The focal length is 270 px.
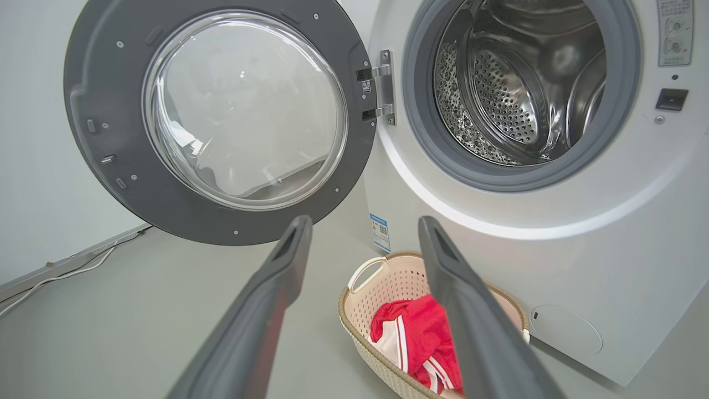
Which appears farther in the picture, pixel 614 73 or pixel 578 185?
pixel 578 185

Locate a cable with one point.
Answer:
(62, 277)

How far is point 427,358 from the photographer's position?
1.591ft

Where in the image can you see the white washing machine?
(581, 233)

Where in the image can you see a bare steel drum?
(515, 88)

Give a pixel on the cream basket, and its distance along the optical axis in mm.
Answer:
(381,283), 607 mm

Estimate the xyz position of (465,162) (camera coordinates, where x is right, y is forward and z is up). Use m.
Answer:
(0.215, 0.512, 0.107)

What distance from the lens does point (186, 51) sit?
35.5 cm

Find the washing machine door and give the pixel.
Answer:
(221, 117)

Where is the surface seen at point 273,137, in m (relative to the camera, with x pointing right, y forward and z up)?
(-0.127, 0.436, 0.131)

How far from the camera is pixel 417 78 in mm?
507

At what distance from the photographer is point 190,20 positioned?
1.180 ft

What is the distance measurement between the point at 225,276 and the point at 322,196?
49.9cm

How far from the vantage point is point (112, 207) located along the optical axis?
3.266ft

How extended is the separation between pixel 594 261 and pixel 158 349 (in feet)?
2.93

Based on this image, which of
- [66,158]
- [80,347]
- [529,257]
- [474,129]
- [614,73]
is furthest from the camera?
[66,158]

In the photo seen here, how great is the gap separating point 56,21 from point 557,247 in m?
1.34

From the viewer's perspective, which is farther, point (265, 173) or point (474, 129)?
point (474, 129)

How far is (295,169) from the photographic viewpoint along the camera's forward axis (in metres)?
0.48

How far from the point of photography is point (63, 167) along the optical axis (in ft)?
2.83

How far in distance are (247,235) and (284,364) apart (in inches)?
11.91

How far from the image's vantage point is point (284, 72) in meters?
0.40
